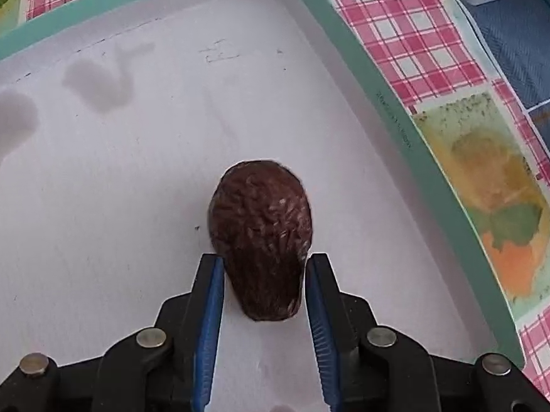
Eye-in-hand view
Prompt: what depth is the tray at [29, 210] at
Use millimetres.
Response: 152 mm

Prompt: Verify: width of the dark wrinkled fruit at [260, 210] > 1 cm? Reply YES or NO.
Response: YES

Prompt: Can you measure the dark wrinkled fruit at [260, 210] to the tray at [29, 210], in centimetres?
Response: 10.8 cm

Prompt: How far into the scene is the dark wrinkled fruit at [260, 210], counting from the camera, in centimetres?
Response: 12.3 cm

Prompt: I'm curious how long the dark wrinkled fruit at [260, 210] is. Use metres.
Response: 0.055 m

